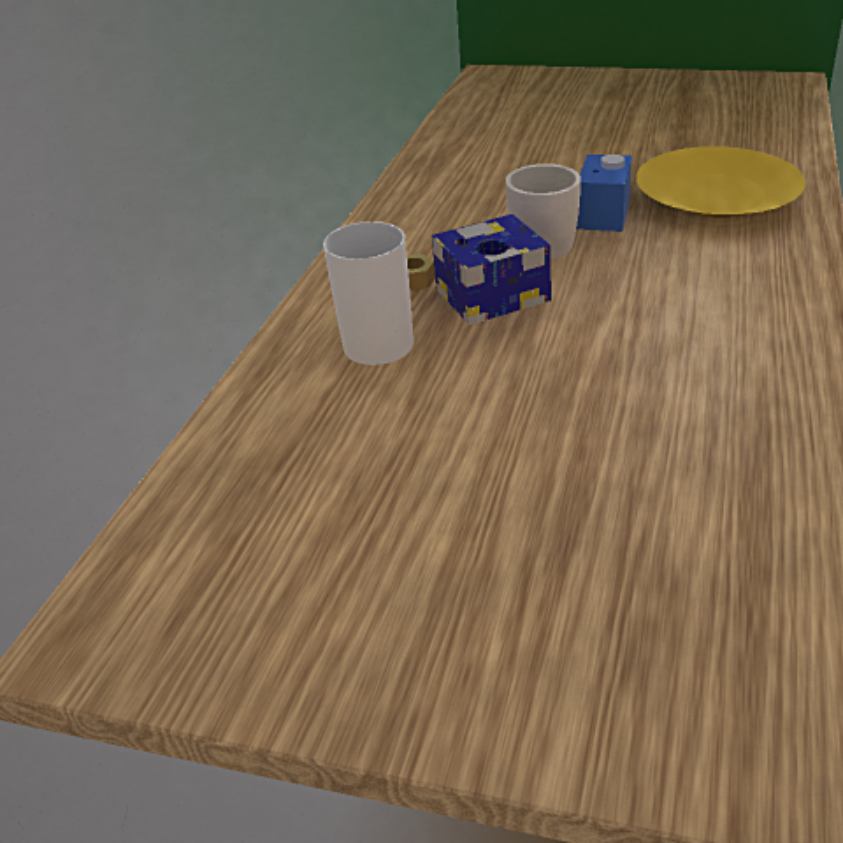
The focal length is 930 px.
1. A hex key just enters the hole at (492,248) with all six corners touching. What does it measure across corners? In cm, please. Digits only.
3.0
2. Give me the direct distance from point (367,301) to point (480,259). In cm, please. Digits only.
12.5
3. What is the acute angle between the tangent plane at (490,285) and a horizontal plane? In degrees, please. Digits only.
90
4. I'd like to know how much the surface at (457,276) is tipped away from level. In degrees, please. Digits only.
89
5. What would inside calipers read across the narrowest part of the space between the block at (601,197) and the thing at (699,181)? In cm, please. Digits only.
0.8
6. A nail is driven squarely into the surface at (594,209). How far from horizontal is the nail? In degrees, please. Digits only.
0
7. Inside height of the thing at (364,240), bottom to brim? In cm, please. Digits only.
10.6
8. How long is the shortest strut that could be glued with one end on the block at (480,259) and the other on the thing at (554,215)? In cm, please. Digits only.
1.8
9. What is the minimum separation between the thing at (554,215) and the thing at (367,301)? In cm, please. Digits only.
17.1
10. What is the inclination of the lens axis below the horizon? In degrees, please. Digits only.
38
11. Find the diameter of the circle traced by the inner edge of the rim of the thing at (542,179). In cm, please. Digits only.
6.8
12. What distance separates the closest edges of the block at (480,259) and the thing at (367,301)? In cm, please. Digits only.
5.4
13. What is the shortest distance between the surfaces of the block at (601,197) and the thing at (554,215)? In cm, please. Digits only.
1.4
